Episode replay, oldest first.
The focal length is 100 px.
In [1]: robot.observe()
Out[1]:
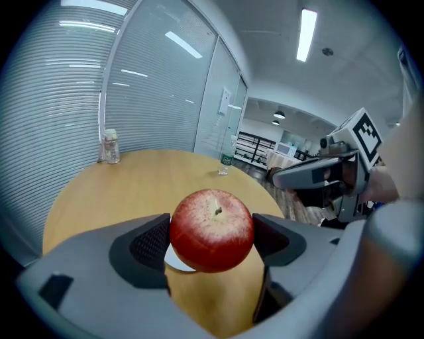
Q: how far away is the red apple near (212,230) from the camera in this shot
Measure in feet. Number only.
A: 0.2
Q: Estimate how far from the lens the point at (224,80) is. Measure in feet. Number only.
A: 4.5
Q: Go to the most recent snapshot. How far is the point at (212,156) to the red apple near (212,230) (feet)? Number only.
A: 6.6
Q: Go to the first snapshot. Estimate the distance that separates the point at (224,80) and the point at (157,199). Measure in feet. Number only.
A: 6.4
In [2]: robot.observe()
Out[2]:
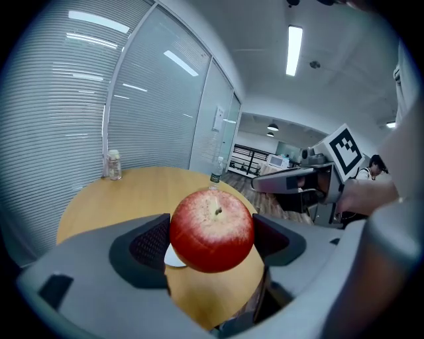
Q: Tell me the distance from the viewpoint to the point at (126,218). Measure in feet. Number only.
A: 0.9
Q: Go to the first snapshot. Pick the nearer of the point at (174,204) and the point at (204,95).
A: point at (174,204)
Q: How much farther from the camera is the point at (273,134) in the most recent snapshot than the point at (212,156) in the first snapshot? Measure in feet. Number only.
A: 7.2
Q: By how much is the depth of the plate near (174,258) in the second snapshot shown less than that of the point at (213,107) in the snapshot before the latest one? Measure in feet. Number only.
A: 4.0
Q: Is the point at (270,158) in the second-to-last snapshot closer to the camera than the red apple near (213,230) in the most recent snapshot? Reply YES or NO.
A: NO
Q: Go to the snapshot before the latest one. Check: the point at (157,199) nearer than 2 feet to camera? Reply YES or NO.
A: YES
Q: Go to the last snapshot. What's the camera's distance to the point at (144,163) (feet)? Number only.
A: 2.8
